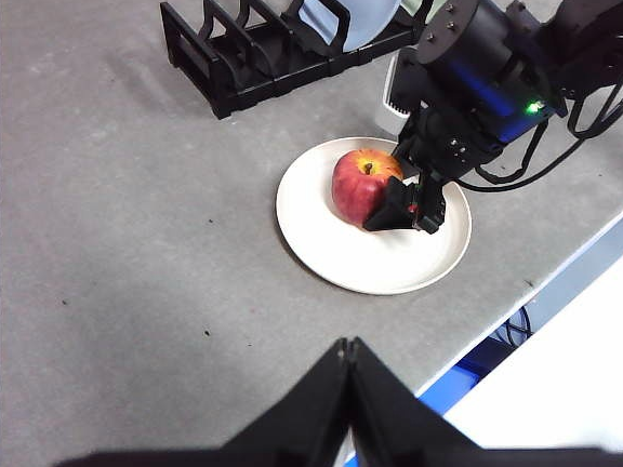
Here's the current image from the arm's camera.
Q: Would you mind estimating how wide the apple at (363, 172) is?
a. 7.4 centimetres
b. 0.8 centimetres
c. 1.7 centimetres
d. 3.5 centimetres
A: a
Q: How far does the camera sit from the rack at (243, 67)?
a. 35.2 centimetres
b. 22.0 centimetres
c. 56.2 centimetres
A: c
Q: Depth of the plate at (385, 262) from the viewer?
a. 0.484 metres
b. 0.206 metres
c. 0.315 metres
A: a
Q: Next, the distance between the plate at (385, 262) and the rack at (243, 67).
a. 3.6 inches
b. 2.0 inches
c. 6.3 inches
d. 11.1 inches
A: d
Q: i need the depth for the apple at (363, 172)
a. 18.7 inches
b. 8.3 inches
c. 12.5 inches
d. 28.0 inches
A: a
